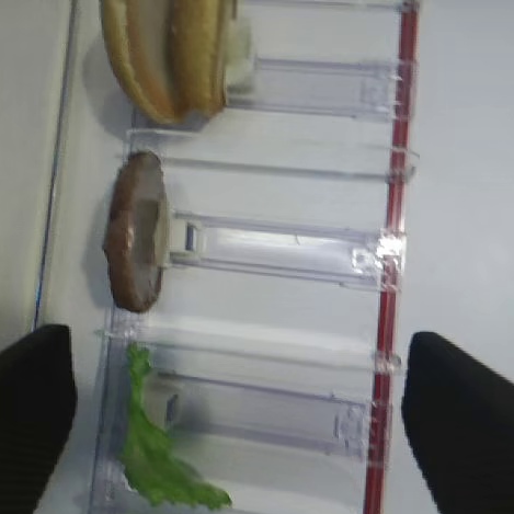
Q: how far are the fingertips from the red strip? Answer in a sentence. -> The gap is 10.0 inches.
